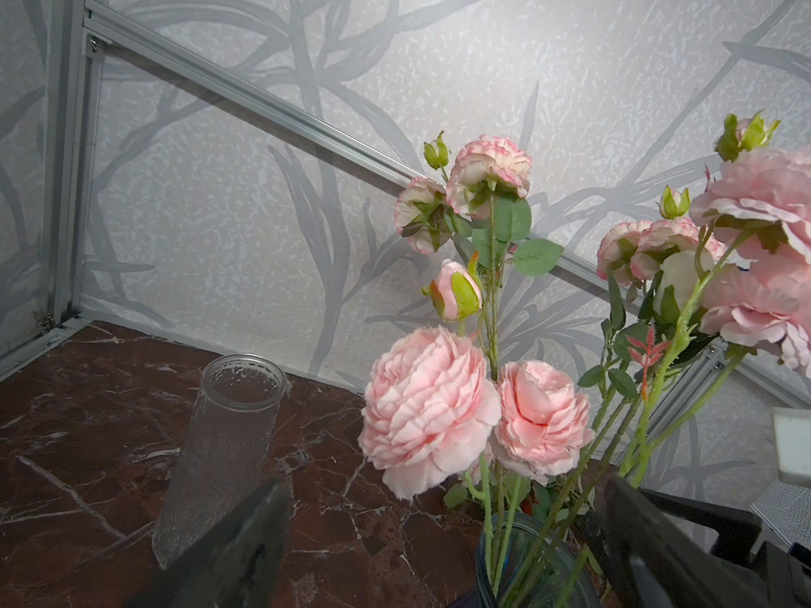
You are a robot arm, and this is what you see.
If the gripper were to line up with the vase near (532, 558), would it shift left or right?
Right, no doubt.
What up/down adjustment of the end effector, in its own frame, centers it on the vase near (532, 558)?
It's 20.3 centimetres down in the gripper's frame.
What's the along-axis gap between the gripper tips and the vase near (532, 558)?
I'd say 9.5 centimetres.
